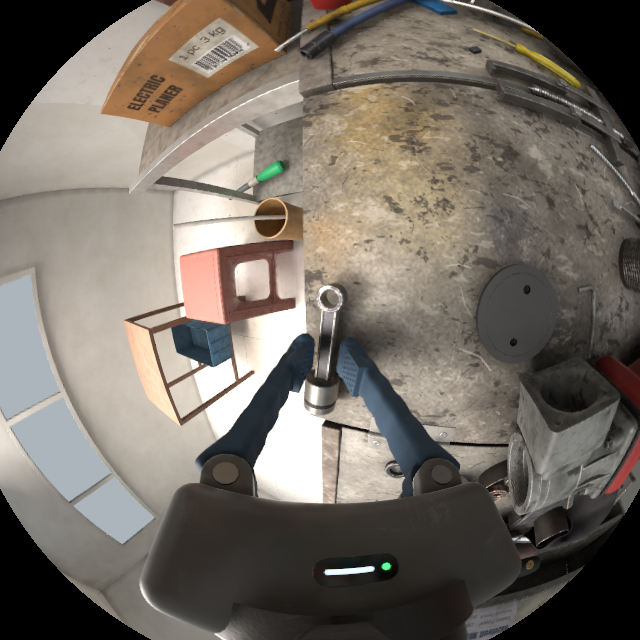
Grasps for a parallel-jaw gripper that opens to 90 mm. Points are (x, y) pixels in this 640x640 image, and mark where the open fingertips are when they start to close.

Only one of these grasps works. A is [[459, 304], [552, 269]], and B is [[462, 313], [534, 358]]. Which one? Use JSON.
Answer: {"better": "A", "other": "blocked"}

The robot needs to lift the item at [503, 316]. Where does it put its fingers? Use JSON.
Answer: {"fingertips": [[470, 342], [555, 289]]}

